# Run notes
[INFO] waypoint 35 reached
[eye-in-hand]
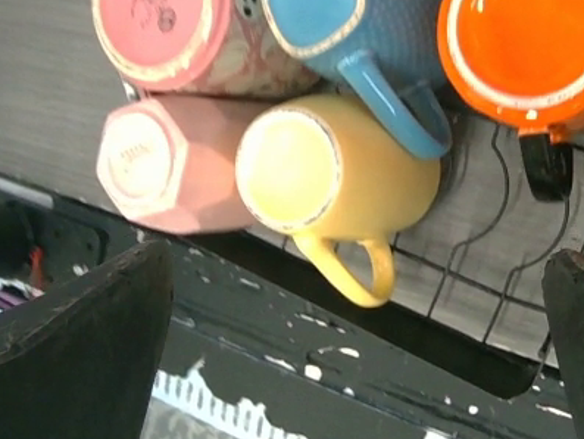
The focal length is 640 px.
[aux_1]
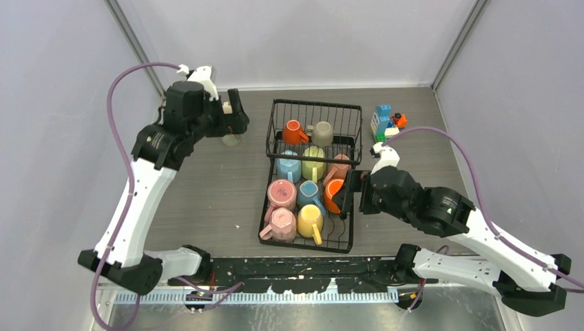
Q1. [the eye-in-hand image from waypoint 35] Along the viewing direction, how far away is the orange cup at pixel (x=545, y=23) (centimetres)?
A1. 24.1 centimeters

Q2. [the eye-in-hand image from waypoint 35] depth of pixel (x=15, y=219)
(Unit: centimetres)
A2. 56.3 centimeters

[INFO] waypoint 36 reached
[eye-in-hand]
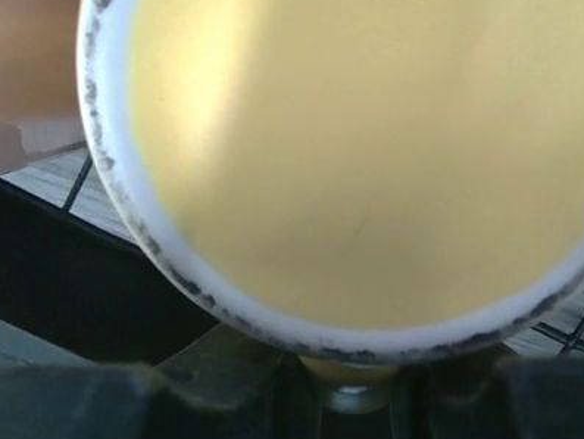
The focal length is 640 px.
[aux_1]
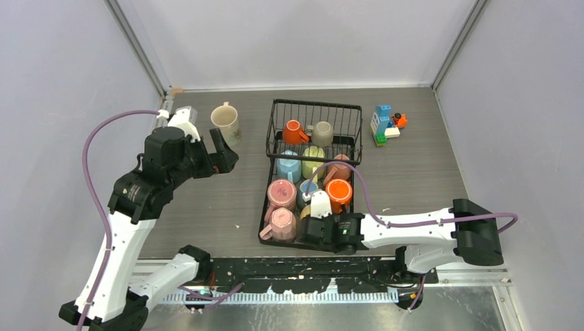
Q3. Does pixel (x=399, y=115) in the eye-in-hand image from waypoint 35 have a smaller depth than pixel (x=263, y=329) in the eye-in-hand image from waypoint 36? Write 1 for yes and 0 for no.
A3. 0

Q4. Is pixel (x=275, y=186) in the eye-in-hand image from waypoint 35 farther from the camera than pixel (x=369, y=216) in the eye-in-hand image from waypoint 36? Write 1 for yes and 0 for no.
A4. 1

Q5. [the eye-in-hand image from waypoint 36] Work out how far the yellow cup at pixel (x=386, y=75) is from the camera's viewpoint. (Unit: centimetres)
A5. 5.6 centimeters

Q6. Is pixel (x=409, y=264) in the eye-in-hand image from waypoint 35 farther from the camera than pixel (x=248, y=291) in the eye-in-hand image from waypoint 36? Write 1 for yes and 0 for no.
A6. 1

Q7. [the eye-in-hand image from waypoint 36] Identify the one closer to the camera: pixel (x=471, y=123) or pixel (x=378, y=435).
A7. Pixel (x=471, y=123)

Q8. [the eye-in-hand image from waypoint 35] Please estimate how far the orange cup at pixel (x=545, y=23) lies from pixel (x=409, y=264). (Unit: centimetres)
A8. 18.3 centimeters

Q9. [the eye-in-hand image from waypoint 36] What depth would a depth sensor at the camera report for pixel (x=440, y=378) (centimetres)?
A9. 7.5 centimeters

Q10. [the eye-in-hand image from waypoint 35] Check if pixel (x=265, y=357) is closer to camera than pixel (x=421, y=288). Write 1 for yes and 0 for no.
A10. 0

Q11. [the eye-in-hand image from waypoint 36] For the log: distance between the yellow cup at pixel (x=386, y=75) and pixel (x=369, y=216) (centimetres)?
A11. 1.3 centimeters

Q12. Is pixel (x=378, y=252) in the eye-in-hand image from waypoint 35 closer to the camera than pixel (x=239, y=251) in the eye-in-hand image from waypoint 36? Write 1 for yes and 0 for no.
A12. 0

